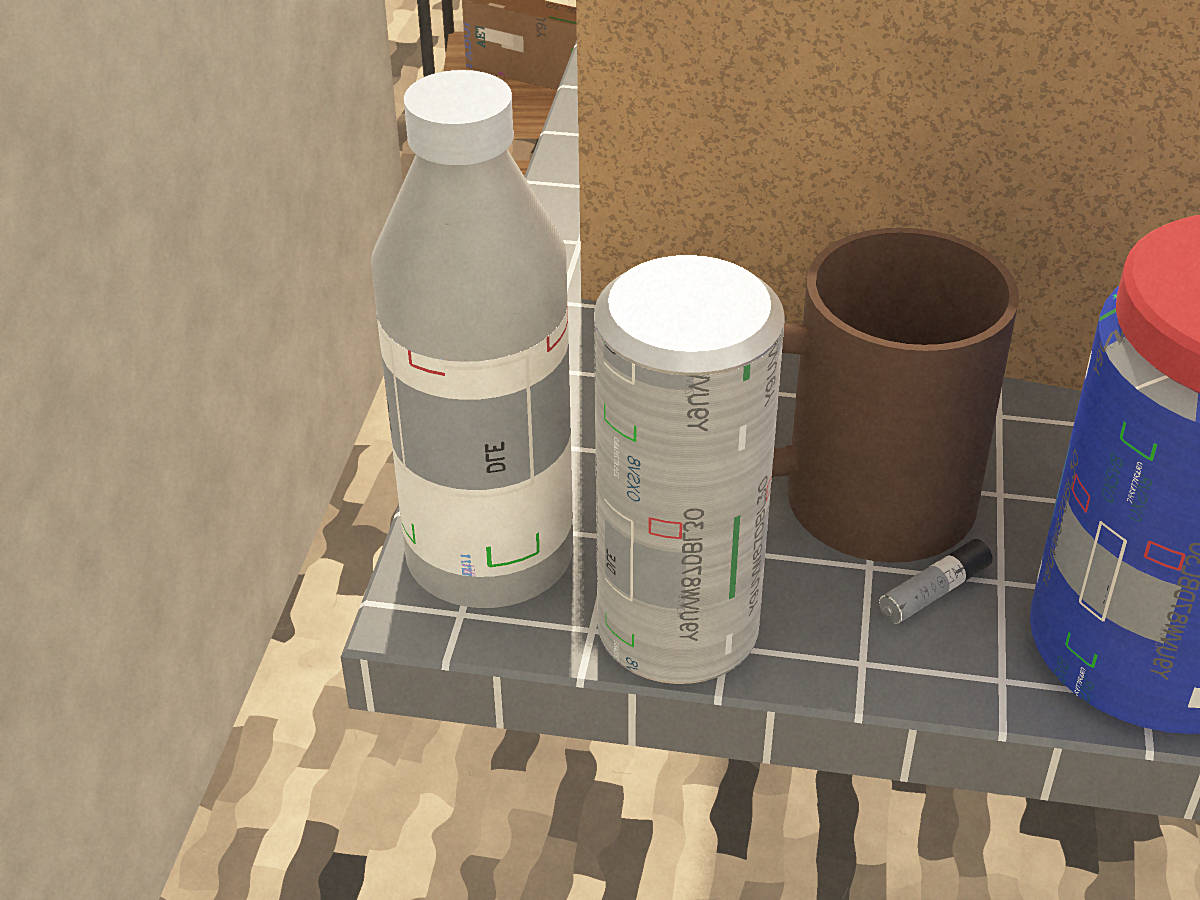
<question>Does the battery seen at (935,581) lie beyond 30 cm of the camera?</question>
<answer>yes</answer>
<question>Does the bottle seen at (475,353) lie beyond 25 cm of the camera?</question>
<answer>yes</answer>
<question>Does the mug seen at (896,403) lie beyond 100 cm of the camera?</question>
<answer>no</answer>
